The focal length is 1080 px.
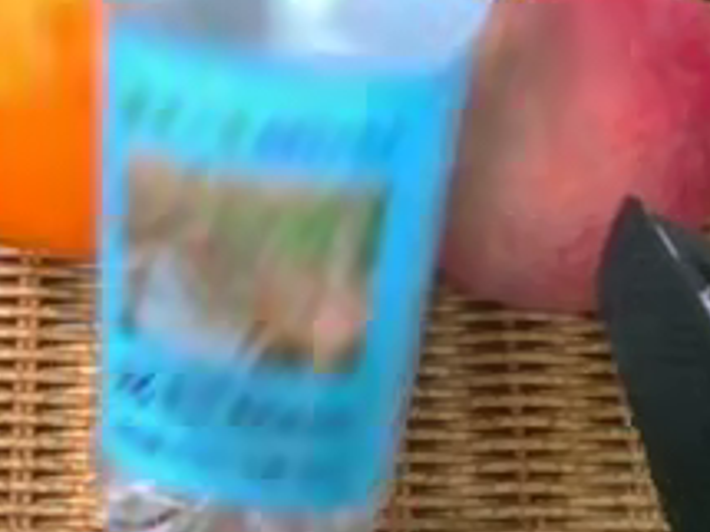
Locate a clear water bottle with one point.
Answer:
(288, 183)

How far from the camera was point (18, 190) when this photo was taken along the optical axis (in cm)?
21.7

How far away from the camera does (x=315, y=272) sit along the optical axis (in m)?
0.154

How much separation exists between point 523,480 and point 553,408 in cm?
1.9

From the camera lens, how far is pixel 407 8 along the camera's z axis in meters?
0.143

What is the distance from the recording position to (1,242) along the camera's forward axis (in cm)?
25.3

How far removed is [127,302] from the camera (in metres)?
0.163

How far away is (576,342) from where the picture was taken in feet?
0.878

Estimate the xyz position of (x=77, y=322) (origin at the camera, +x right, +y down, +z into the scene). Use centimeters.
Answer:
(-6.7, 1.3, 25.1)

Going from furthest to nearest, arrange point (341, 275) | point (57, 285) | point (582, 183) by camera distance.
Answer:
point (57, 285) > point (582, 183) > point (341, 275)

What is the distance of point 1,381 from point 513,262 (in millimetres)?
118

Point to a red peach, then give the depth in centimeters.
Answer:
[602, 80], 21.2 centimeters

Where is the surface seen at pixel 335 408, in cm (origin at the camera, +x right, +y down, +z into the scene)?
(-0.4, 2.2, 16.7)

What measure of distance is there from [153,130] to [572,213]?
0.098m

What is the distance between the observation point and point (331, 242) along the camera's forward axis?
0.152m

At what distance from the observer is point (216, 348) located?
162mm

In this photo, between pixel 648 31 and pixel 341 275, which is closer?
pixel 341 275

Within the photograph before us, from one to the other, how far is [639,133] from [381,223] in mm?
79
